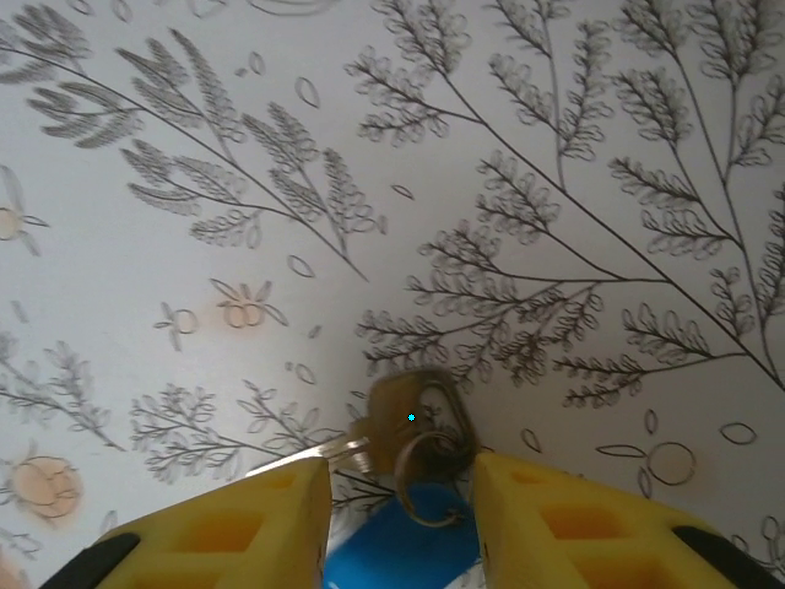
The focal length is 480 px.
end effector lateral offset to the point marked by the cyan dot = 2 mm to the right
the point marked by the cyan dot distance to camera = 103 mm
